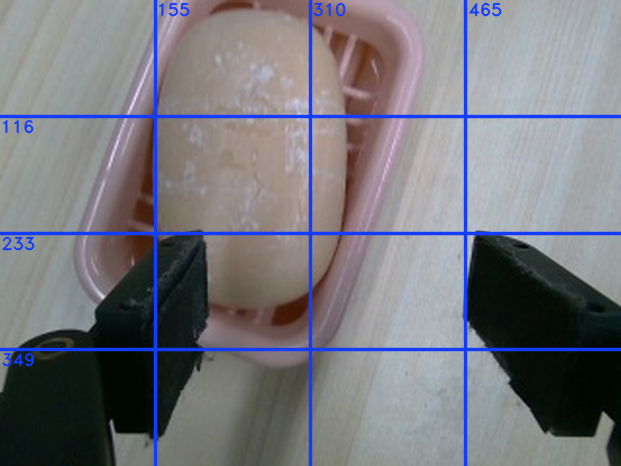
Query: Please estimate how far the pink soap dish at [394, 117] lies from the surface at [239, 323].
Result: The straight-line distance between the pink soap dish at [394, 117] and the surface at [239, 323] is 8.0 centimeters.
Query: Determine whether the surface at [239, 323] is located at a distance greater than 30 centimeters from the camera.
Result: No
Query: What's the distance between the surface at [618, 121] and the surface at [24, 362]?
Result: Measured in 3D, the distance from the surface at [618, 121] to the surface at [24, 362] is 20.7 centimeters.
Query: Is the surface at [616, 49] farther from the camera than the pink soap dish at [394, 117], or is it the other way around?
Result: Comparing how far the surface at [616, 49] and the pink soap dish at [394, 117] are from the camera, the farther is the surface at [616, 49].
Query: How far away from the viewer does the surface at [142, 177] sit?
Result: Judging by eye, the surface at [142, 177] is 14.0 centimeters from the camera.
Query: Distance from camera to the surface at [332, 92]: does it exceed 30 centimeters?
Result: No
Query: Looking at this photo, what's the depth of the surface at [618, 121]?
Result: From where the picture was taken, the surface at [618, 121] is about 16.9 centimeters away.
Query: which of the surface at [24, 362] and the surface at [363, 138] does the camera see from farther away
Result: Seen from the camera, of the surface at [24, 362] and the surface at [363, 138] the further one is the surface at [363, 138].
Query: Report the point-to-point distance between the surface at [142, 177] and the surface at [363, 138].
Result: The 3D distance between the surface at [142, 177] and the surface at [363, 138] comes to 7.5 centimeters.
